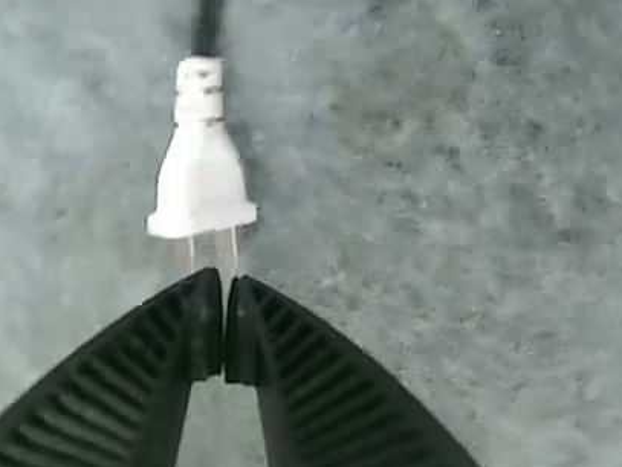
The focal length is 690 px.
Give me the depth of the spot at pixel (544,292).
=> 0.190 metres, roughly.
Give me the depth of the spot at pixel (361,78).
=> 0.161 metres, roughly.
Give me the depth of the spot at pixel (90,299).
=> 0.182 metres, roughly.
Give me the depth of the spot at pixel (28,3).
=> 0.148 metres, roughly.
Give me the depth of the spot at pixel (259,203).
=> 0.173 metres, roughly.
Give me the depth of the spot at pixel (277,363).
=> 0.106 metres, roughly.
0.08 metres: is the spot at pixel (477,209) farther than that from the camera? Reply YES or NO.
=> YES
